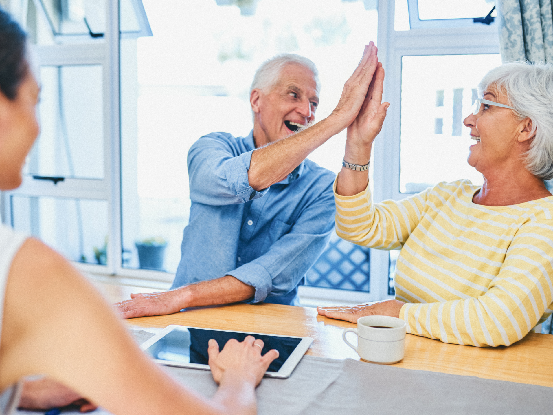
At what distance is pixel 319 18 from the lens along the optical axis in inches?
185

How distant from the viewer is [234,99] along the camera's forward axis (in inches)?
144

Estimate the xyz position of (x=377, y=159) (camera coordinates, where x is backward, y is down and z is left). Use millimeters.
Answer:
(-2652, -248, -521)

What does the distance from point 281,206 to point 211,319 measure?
1.97 ft

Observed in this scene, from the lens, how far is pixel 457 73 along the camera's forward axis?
2597 millimetres

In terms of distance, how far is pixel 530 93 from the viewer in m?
1.40

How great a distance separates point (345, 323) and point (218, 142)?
0.80 meters

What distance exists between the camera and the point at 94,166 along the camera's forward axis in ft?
10.7

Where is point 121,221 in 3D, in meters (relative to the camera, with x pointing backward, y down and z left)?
(-3.22, 0.09, 1.01)

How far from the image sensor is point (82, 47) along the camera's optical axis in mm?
3101

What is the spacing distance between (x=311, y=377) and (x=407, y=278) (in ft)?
2.01

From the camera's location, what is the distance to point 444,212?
1.51 m

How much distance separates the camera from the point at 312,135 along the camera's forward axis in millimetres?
1477

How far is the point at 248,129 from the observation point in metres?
3.64

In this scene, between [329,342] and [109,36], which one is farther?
[109,36]

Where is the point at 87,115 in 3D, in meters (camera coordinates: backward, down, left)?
(-3.25, -0.61, 1.25)

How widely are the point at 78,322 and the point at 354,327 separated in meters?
0.89

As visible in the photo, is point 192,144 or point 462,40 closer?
point 192,144

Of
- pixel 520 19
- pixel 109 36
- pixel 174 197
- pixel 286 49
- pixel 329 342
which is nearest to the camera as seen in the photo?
pixel 329 342

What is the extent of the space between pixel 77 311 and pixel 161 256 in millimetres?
3013

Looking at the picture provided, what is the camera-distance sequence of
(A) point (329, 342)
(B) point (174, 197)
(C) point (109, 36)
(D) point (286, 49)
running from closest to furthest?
(A) point (329, 342), (C) point (109, 36), (B) point (174, 197), (D) point (286, 49)

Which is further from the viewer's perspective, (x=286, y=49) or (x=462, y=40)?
(x=286, y=49)

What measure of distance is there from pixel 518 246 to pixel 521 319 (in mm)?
178
